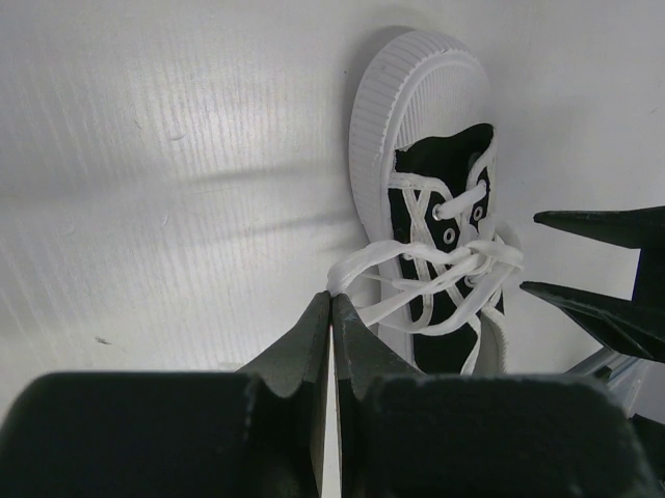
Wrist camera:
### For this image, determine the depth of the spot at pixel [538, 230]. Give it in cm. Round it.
37

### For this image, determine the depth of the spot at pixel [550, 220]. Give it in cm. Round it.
23

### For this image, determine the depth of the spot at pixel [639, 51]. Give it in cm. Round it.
35

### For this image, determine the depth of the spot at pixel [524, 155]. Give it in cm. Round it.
32

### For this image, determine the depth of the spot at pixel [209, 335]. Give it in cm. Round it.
23

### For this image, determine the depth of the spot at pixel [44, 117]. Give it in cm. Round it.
15

